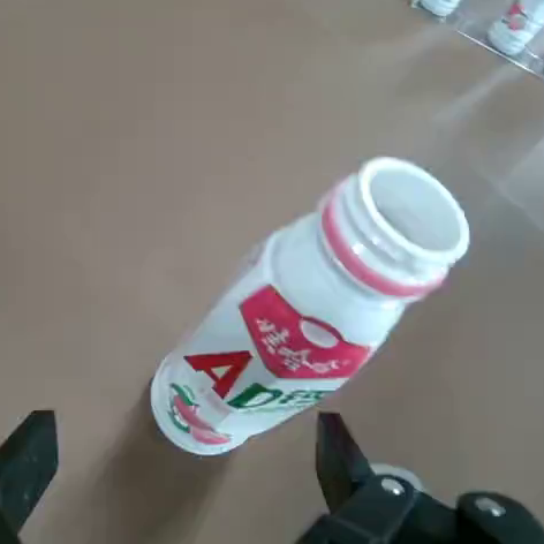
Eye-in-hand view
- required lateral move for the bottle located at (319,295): Right
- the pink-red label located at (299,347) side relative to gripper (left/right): Right
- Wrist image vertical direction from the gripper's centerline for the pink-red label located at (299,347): Up
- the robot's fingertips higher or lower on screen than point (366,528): Higher
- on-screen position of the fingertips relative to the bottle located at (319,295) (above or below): Below
